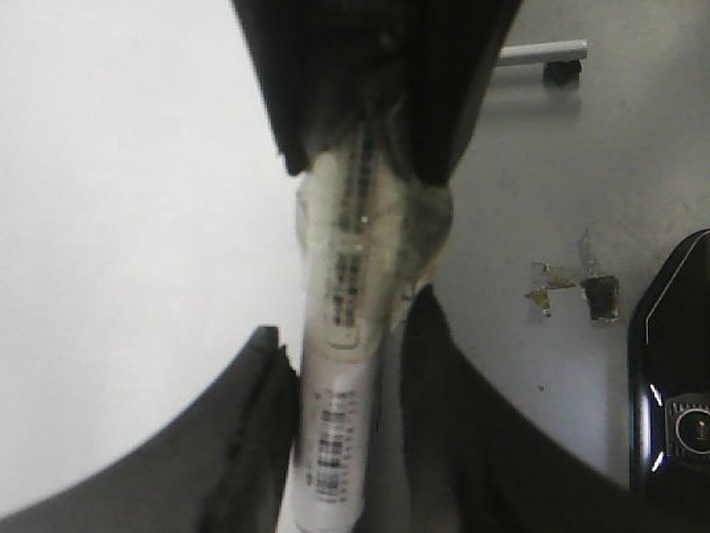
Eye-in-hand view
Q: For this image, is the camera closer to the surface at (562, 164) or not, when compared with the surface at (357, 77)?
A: no
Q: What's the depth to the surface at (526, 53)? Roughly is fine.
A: 1.02 m
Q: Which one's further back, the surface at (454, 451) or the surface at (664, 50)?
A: the surface at (664, 50)
